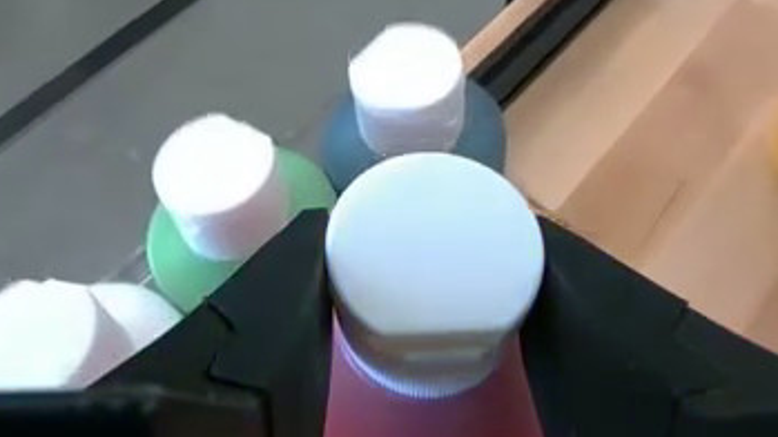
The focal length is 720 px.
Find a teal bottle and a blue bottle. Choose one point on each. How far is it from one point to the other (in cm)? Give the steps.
Teal bottle: at (232, 181), depth ≈ 15.5 cm
Blue bottle: at (417, 110), depth ≈ 16.4 cm
Gap in the image plane ≈ 4.3 cm
Depth gap = 16.4 - 15.5 = 0.9 cm
Total distance = √(gap in the image plane² + depth gap²) = √(4.3² + 0.9²) = 4.4 cm
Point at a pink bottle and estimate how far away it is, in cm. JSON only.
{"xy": [431, 235], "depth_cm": 8.9}
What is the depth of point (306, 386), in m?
0.08
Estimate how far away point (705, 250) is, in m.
0.31
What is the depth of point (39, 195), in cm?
141.0
